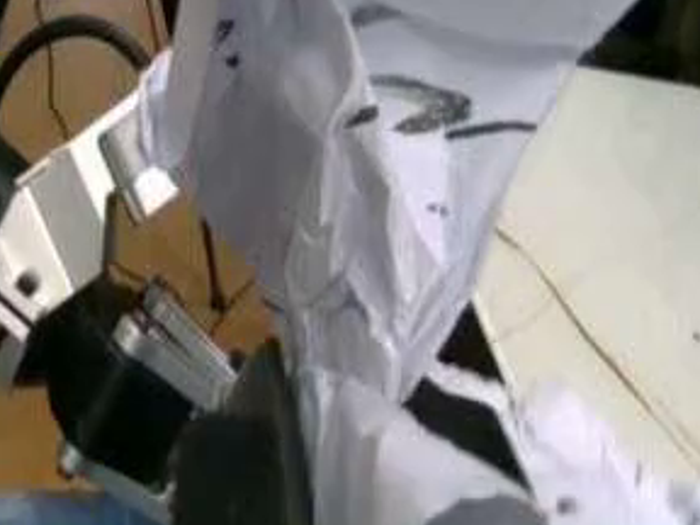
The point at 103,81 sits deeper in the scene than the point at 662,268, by 147.7 cm.
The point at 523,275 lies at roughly 49.7 cm from the camera.
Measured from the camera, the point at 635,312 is 49.7 cm away.
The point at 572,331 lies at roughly 47.4 cm from the camera.
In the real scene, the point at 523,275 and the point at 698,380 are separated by 10.5 cm, point to point.
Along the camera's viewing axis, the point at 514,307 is 47.6 cm out.
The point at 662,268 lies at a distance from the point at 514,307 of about 12.1 cm.
